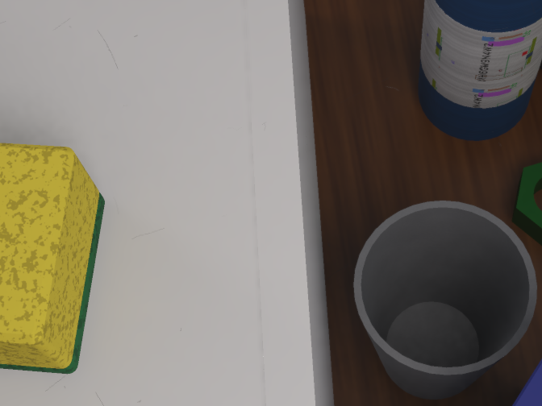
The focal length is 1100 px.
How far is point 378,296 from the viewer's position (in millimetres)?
499

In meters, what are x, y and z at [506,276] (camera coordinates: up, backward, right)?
(-0.032, -0.472, 0.101)

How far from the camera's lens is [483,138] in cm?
58.1

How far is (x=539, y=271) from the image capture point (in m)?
0.555

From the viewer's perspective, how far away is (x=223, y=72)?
1.135 ft

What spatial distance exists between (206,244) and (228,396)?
0.046 m

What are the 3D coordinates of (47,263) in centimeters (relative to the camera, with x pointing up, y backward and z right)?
(-1.6, -28.7, -5.8)

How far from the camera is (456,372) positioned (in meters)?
0.432

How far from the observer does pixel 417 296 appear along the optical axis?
541 millimetres

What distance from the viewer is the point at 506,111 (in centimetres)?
55.7

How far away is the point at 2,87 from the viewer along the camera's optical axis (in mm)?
351

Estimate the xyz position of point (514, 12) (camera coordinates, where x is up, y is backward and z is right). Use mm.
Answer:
(80, -462, 102)

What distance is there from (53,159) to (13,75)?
0.067m

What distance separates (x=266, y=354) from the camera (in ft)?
1.023

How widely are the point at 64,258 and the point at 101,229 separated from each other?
36mm
